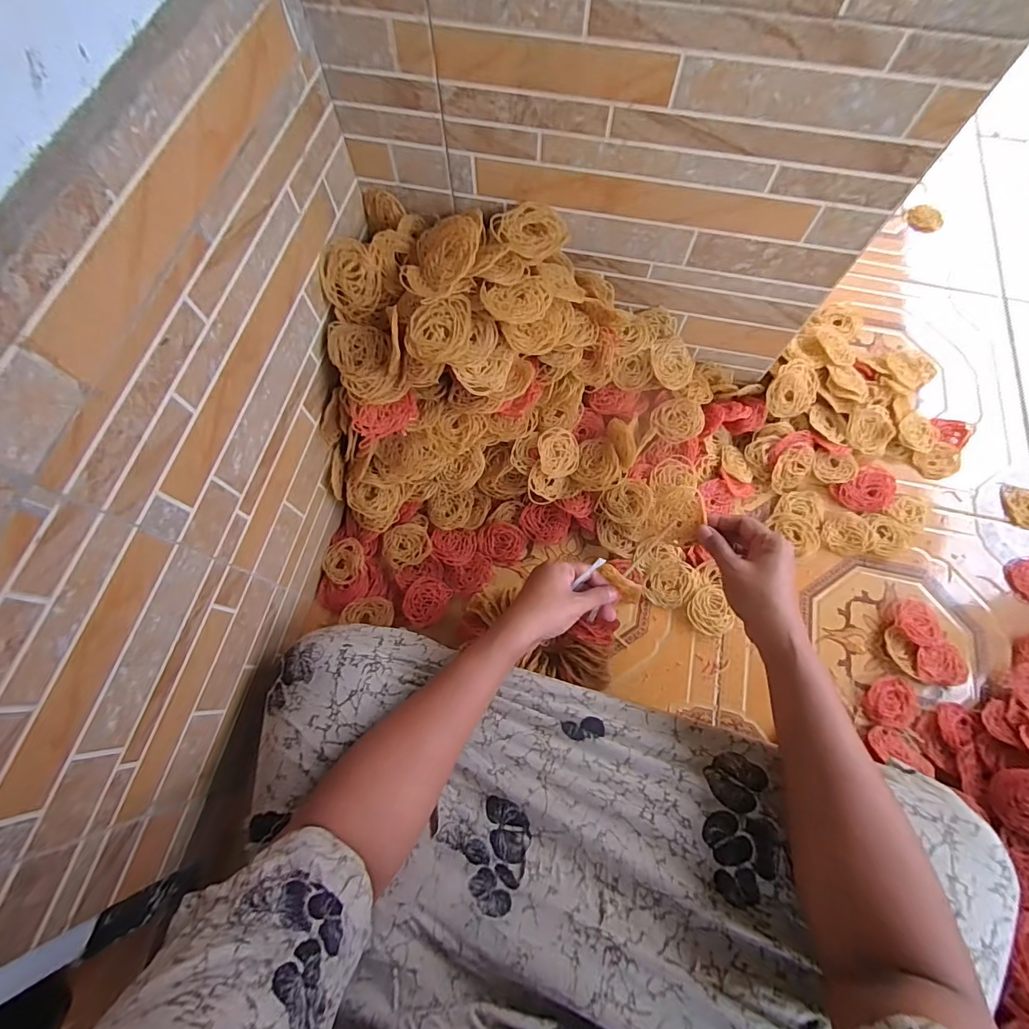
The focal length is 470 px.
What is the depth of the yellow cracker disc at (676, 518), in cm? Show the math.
Edge pixels: (679, 485), (679, 543)
Actual size ≈ 6.1 cm
Size in the image = 543 − 485 = 58 px
Depth = focal length × actual size / size in the image = 470 × 6.1 / 58 = 49.4 cm
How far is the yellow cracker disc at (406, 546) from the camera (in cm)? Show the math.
Edge pixels: (382, 546), (431, 546)
Actual size ≈ 6.1 cm
Size in the image = 431 − 382 = 49 px
Depth = focal length × actual size / size in the image = 470 × 6.1 / 49 = 58.5 cm
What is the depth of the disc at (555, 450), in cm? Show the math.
Edge pixels: (558, 428), (558, 478)
Actual size ≈ 6.1 cm
Size in the image = 478 − 428 = 50 px
Depth = focal length × actual size / size in the image = 470 × 6.1 / 50 = 57.3 cm
